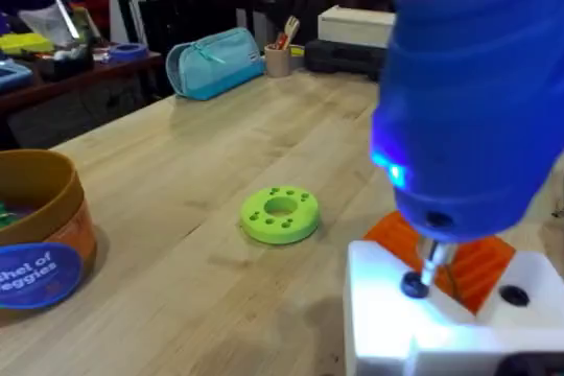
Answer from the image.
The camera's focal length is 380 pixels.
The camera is 283 mm above the table.
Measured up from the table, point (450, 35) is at 267 mm.
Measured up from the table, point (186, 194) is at 0 mm.
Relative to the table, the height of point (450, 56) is 263 mm.
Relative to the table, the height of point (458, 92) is 257 mm.
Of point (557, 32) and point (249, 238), point (557, 32) is higher.
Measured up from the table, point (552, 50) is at 266 mm.
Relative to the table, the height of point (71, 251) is 45 mm.
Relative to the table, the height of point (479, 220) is 226 mm.
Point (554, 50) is 266 mm above the table.
